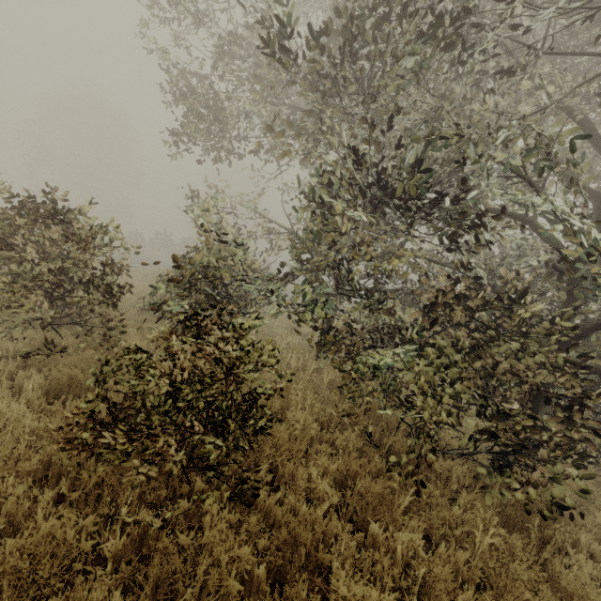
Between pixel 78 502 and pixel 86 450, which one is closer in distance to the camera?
pixel 78 502

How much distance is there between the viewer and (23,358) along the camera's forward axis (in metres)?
4.82

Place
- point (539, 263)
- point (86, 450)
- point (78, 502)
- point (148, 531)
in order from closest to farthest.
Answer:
point (148, 531)
point (78, 502)
point (86, 450)
point (539, 263)

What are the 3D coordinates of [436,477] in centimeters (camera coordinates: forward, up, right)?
(531, -313, 240)

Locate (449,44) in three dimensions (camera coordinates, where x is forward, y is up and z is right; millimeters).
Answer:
(3531, 3007, 1749)

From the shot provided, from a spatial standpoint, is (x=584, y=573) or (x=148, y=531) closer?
(x=148, y=531)

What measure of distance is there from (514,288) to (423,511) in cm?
358

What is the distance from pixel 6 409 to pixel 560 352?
6766mm

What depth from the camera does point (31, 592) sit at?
2.16m

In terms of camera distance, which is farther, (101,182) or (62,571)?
(101,182)

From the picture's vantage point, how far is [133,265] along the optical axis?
1900cm

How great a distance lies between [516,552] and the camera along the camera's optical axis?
3525 millimetres

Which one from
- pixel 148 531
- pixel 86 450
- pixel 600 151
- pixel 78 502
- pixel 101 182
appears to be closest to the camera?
pixel 148 531

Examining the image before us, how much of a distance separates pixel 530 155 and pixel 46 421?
20.4 ft

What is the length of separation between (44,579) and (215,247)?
3.72m

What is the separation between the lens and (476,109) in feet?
12.8

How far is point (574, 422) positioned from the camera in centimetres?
367

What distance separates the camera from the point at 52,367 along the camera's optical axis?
4.68 m

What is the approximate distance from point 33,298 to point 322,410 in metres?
5.62

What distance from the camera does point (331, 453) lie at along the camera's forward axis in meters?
5.38

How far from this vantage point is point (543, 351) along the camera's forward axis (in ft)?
12.0
